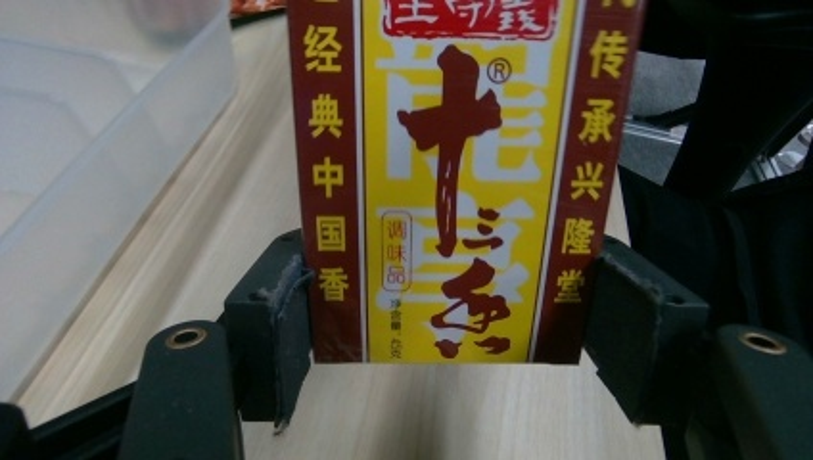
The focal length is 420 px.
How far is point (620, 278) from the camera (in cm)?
7.7
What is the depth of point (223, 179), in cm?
20.2
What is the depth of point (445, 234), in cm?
8.1
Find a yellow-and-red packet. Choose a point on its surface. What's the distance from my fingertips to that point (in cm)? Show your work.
Where the fingertips would meet: pixel (442, 257), depth ≈ 11.4 cm
Yellow-and-red packet: pixel (461, 92), depth ≈ 7.2 cm
Ahead = object depth − fingertip depth = 7.2 − 11.4 = -4.2 cm
Right of the fingertips ≈ 0.0 cm
Down from the fingertips ≈ -3.1 cm
Total distance = √(ahead² + right² + down²) = √((-4.2)² + 0.0² + (-3.1)²) = 5.2 cm
